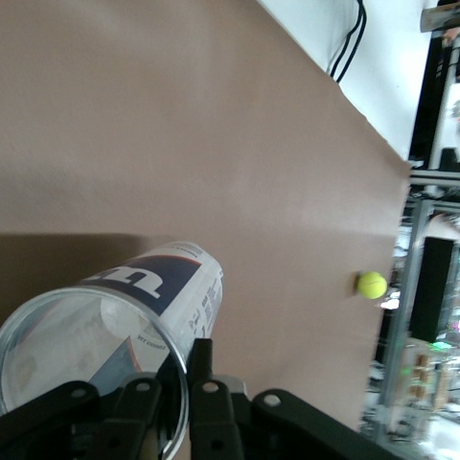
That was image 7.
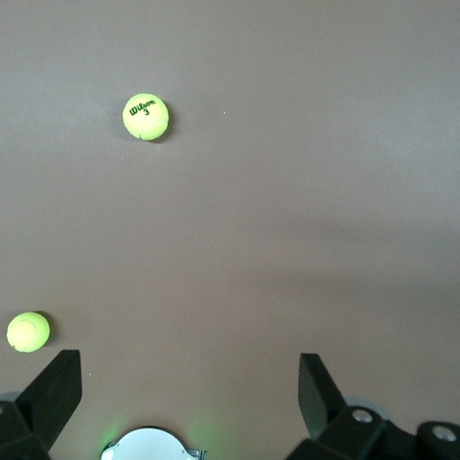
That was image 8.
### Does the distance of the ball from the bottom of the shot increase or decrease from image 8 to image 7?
Decrease.

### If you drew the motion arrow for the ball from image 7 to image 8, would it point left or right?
Left.

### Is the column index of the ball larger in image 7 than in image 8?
Yes.

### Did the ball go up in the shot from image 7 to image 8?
Yes.

